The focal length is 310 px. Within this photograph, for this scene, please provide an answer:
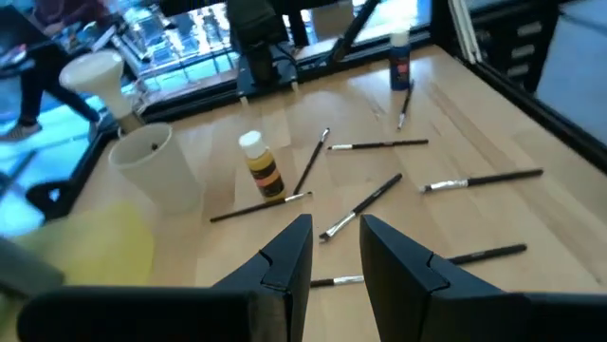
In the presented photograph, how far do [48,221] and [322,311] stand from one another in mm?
468

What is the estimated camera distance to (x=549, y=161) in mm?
360

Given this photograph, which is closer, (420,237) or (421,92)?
(420,237)

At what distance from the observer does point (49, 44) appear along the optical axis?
1594 mm

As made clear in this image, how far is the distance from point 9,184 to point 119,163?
2856 mm

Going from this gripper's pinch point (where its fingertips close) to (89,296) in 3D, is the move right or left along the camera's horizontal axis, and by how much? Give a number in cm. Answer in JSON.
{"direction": "left", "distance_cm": 3.5}

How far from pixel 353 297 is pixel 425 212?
0.423 ft

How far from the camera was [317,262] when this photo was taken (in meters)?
0.34

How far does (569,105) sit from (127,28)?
264.5 centimetres

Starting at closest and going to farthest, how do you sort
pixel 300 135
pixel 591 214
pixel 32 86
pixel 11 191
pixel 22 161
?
pixel 591 214 → pixel 300 135 → pixel 32 86 → pixel 11 191 → pixel 22 161

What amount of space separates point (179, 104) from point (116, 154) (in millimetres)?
304

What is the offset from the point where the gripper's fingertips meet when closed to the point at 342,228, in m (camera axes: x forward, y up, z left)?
(0.251, -0.045, -0.033)

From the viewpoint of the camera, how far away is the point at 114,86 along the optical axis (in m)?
0.50

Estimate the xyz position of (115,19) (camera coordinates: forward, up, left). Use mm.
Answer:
(1921, 976, 1209)

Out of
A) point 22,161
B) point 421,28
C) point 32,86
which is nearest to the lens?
point 421,28

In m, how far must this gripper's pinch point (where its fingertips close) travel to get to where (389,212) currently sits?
0.27

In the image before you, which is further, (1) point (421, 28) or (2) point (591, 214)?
(1) point (421, 28)

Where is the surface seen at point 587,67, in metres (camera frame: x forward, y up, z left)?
(1.750, 0.609, -1.618)

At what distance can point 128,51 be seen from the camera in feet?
6.45

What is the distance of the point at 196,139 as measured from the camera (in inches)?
22.61

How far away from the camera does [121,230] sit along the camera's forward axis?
40.2 centimetres

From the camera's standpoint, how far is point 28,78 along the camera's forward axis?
1.87 m

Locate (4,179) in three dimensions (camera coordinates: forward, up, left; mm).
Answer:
(2404, -40, 2388)

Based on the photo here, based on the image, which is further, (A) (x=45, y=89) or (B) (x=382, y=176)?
(A) (x=45, y=89)

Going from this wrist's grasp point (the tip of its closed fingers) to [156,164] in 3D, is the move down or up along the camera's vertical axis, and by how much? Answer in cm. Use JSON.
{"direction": "up", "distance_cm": 3.0}

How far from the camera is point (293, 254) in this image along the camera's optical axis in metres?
0.07

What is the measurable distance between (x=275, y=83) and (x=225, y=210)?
0.30 meters
